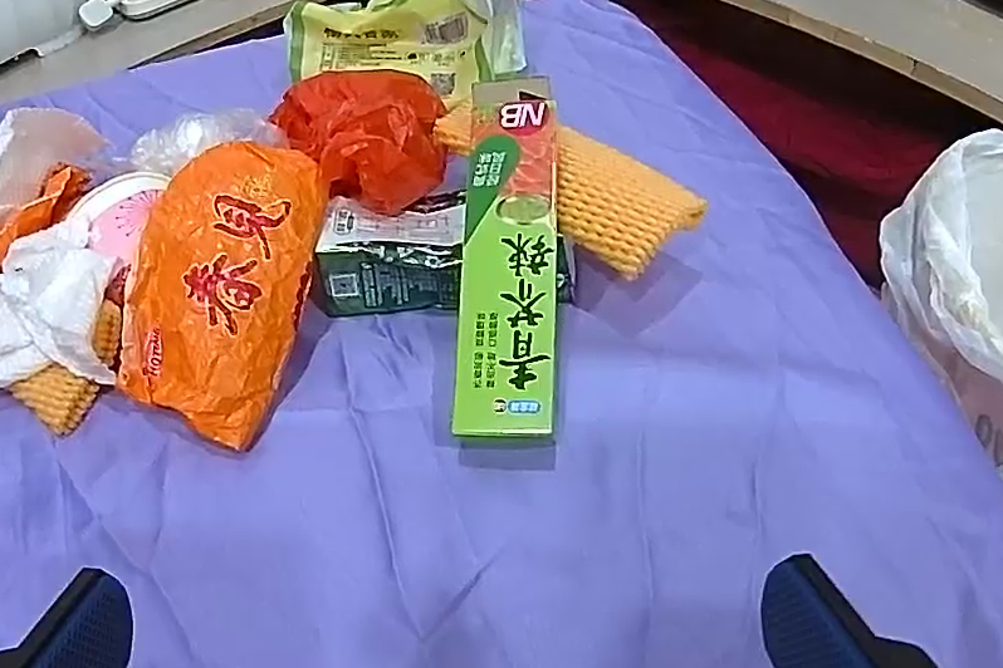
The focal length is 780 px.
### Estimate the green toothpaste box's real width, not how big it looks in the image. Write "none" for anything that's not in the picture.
About 1.6 in.

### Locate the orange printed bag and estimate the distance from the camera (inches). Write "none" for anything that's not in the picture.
(223, 285), 12.6 in

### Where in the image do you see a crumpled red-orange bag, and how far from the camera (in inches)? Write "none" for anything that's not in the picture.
(368, 136), 13.2 in

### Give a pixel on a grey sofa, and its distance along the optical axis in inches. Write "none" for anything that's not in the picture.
none

